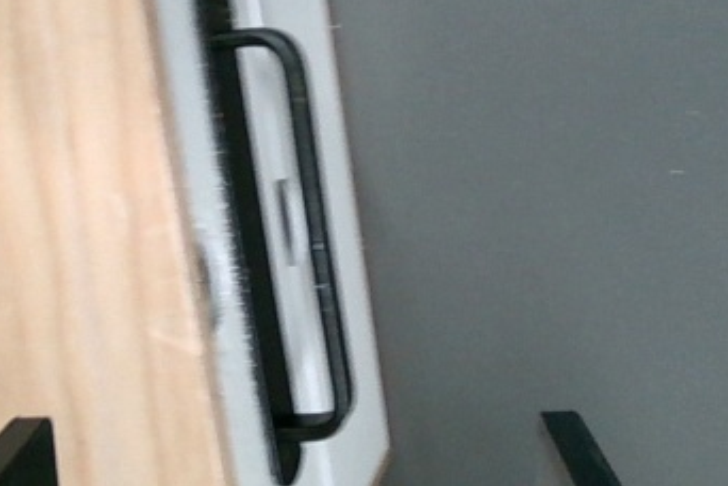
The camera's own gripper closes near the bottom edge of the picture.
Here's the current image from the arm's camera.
left or right for the handle seen at 290,425 -> left
After going 25 cm forward, am I still short of the handle seen at 290,425? (yes/no) -> no
